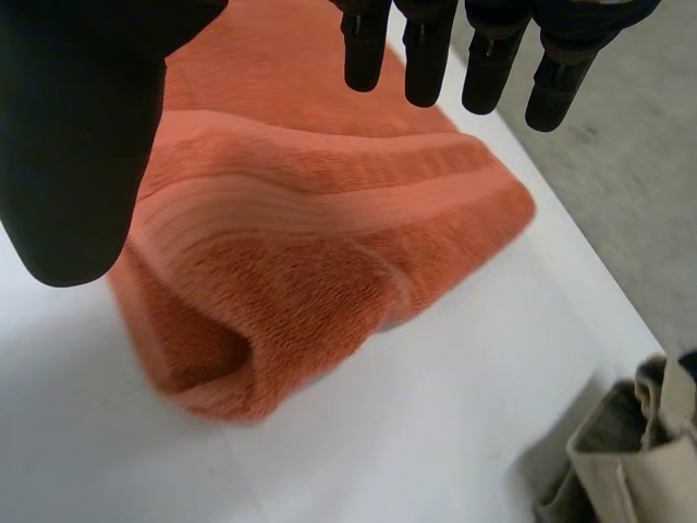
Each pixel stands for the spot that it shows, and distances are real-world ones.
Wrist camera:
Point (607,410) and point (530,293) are 12.0 cm apart.
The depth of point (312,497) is 17.7 cm.
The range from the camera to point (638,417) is 29.9 cm.
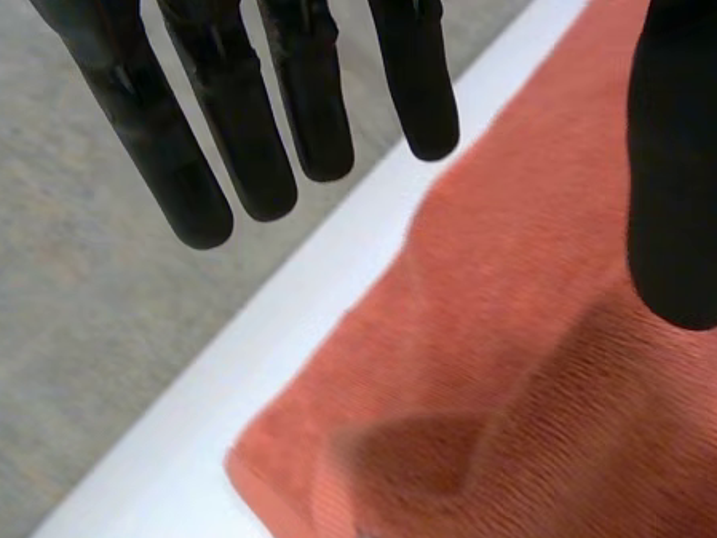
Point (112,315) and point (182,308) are 6.2 cm apart.
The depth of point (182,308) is 61.0 cm.
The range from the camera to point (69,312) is 58.1 cm.
